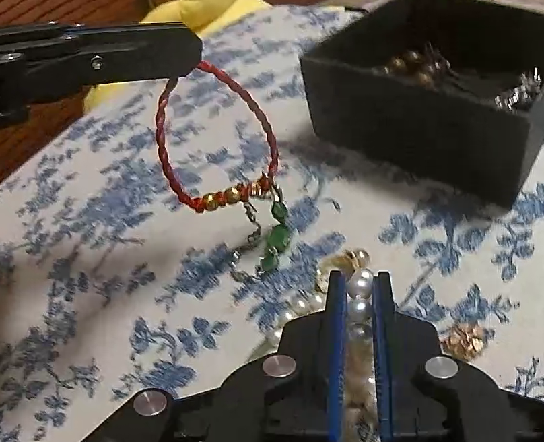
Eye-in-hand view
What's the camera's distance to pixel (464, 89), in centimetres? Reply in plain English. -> Around 24.8 cm.
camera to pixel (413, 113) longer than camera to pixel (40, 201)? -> Nope
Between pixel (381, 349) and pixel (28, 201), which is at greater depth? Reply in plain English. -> Pixel (28, 201), I'd say.
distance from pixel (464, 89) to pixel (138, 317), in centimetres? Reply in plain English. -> Roughly 24.4 cm.
